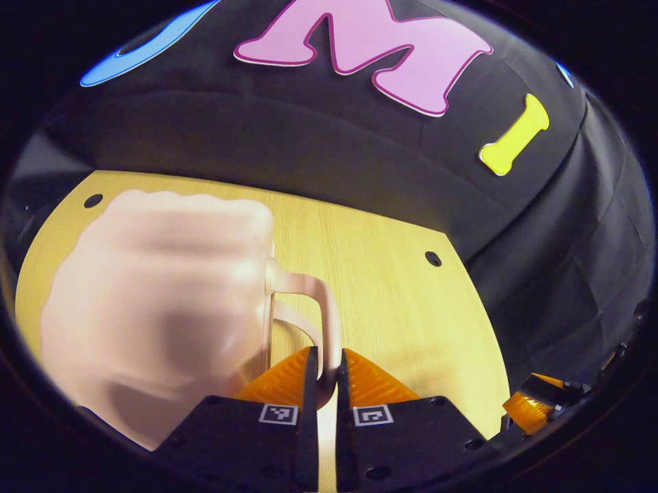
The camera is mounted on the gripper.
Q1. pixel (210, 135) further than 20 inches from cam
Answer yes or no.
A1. no

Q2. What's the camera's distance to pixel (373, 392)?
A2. 0.080 meters

